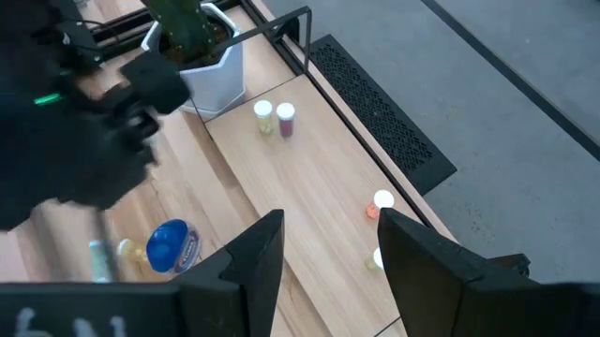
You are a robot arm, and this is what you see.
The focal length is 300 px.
Prompt: Which sideways direction is away from the blue bottle for the gripper, left or right?
Response: right

Prompt: To move the blue-edged label near (190, 251) onto the spot where the blue bottle near (173, 242) is, which way and how far in camera left/right, up/down and forward/back? Answer in cm.
Response: 0.6 left, then 2.2 up, then 4.3 back

